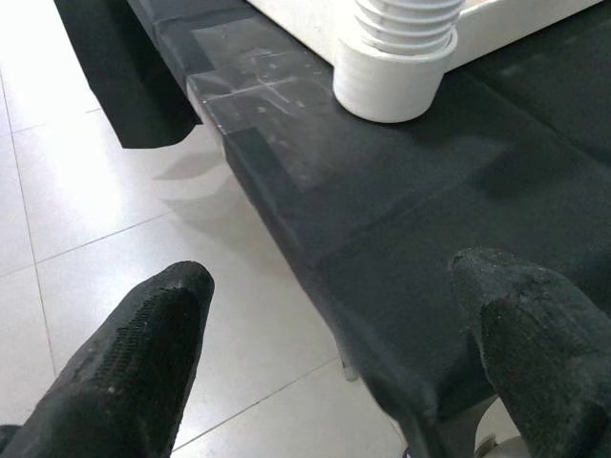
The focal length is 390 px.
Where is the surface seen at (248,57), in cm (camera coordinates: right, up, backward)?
(-4.9, 13.5, -30.9)

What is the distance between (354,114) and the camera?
25.6cm

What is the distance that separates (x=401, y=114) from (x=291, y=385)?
754mm

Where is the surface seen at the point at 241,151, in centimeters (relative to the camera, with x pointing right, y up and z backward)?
(-4.4, 4.7, -24.7)

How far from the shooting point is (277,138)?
253 millimetres

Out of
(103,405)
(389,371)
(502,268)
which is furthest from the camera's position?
(389,371)

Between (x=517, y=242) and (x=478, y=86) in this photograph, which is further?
(x=478, y=86)

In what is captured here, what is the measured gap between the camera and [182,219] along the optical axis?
3.305 ft

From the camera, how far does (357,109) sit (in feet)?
0.825

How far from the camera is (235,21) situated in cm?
34.4

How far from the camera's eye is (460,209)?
21.0 cm

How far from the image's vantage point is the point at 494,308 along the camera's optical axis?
79 millimetres

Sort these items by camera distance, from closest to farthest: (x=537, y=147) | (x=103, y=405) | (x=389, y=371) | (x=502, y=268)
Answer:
(x=103, y=405) < (x=502, y=268) < (x=389, y=371) < (x=537, y=147)

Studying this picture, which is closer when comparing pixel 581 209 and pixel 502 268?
pixel 502 268

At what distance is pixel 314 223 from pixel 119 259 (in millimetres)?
885

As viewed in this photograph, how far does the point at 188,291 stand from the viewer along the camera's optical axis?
0.086 m

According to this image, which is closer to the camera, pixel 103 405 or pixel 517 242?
pixel 103 405

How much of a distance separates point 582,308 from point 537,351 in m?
0.011

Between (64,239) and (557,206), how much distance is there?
3.525 feet

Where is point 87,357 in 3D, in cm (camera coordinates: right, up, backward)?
(-3.7, -2.2, -6.3)

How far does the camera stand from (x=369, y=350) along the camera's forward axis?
0.176 meters

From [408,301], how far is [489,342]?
0.101m

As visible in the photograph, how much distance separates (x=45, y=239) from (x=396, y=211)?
1.041m
